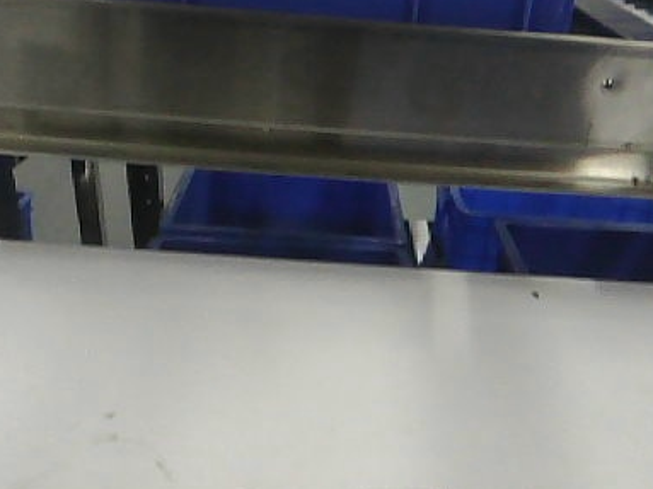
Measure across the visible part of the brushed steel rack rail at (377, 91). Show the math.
Physical size ~ 9.5 cm
Opposite edges: (370, 178), (383, 25)
Size in pixels = sqrt((383 - 370)**2 + (178 - 25)**2) = 154 px
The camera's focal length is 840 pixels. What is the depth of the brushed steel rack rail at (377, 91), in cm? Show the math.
Distance from the camera = focal length * physical size / size in pixels = 840 * 9.5 / 154 = 51.8 cm
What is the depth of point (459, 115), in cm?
51.8
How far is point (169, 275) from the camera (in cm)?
57.3
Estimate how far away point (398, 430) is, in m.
0.469
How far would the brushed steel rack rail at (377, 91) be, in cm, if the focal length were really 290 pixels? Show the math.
Distance from the camera = focal length * physical size / size in pixels = 290 * 9.5 / 154 = 17.9 cm
